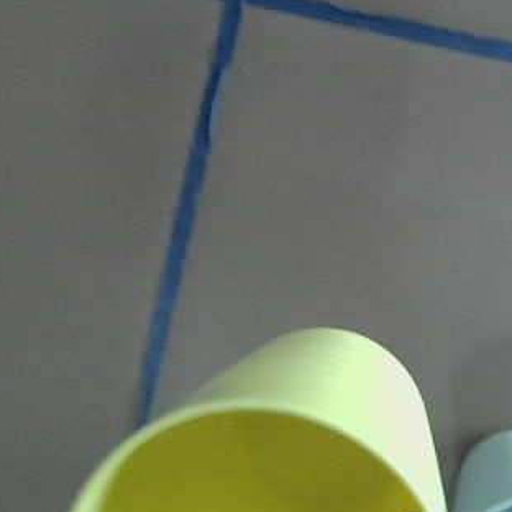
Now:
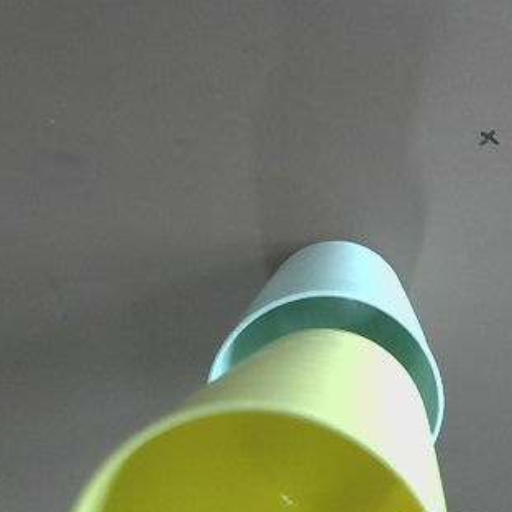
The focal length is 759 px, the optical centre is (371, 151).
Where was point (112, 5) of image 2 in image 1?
[341, 234]
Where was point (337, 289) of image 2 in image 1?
out of view
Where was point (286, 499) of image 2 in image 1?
out of view
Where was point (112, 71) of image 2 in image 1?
[338, 286]
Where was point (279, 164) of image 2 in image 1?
[471, 364]
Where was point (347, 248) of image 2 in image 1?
out of view
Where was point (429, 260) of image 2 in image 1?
out of view
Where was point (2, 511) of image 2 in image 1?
out of view
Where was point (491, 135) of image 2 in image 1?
out of view
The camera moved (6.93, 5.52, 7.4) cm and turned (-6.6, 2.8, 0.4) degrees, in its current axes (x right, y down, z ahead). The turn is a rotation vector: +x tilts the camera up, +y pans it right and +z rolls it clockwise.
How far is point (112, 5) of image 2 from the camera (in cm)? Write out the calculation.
In image 1: (341, 234)
Lens distortion: small
Corrected for the turn = (341, 234) rotated by (6.6, -2.8, -0.4) degrees = (304, 147)
Parallax in x = 304 - 112 = 192 px
Pixels from centre = 304 - 371 = -67 px
Depth = (focal length * move right - pixels from centre * move ahead) / parallax = (759 * 6.93 - (-67) * 7.4) / 192 = (5259.87 - (-495.8)) / 192 = 5755.67 / 192 = 30.0 cm
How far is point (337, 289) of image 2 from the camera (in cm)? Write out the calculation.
In image 1: out of view, so can't triangulate
Depth by eye: about 23.8 cm
